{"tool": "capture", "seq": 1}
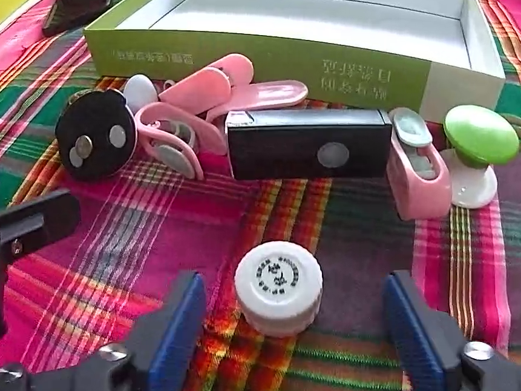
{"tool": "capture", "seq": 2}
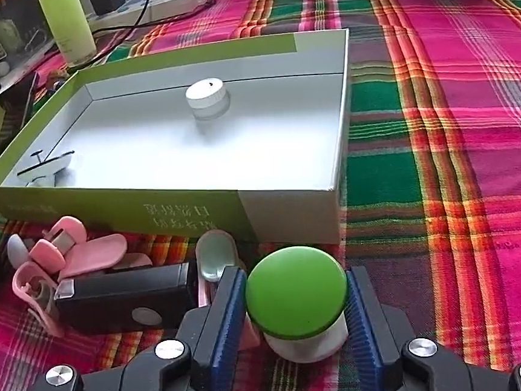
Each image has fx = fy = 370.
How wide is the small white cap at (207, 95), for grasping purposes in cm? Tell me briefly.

roughly 2.6 centimetres

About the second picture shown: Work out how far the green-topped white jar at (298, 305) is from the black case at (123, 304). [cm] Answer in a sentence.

My estimate is 7.3 centimetres.

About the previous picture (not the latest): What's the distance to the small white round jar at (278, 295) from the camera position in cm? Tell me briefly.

Around 10.6 centimetres.

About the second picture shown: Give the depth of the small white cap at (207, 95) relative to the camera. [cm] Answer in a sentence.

It's roughly 23.4 centimetres from the lens.

